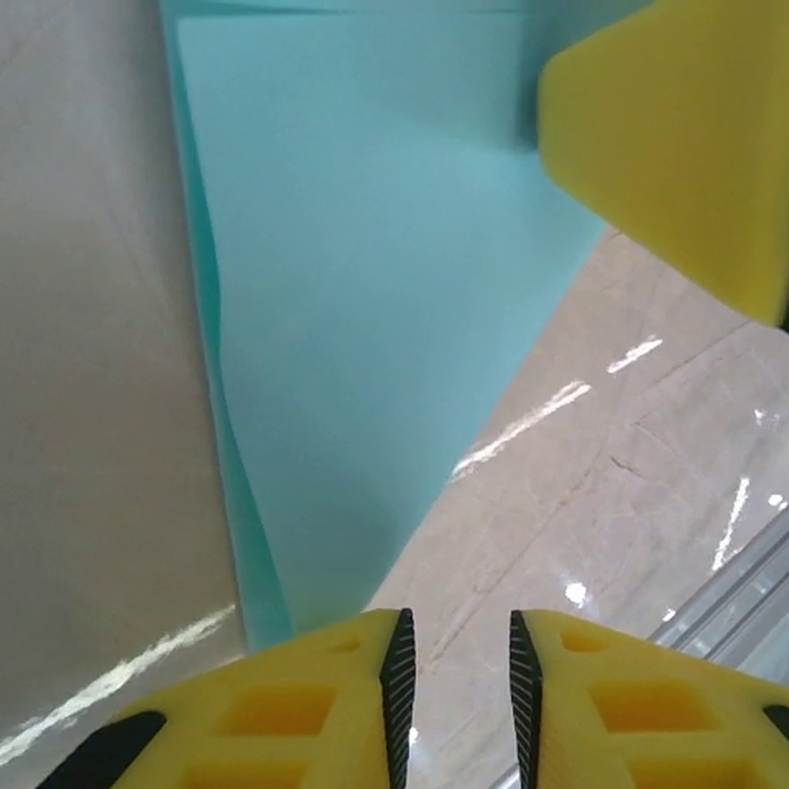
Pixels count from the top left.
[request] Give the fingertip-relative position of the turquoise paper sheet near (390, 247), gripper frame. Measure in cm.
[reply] 0.9 cm left / 5.3 cm up / 1.5 cm forward.
